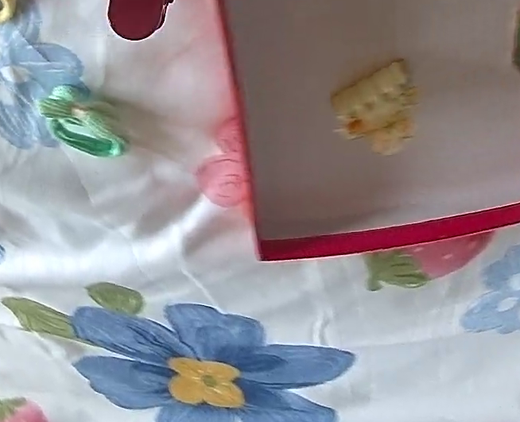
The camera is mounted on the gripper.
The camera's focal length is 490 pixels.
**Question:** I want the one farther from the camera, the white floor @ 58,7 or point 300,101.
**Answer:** point 300,101

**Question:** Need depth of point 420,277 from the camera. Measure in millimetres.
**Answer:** 350 mm

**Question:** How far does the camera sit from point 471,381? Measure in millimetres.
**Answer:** 428 mm

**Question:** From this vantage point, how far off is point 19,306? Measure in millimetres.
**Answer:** 448 mm

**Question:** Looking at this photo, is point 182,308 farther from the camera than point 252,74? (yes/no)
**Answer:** yes

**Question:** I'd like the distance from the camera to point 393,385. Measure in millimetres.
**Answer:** 451 mm

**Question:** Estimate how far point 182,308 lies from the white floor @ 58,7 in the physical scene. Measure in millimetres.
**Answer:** 268 mm

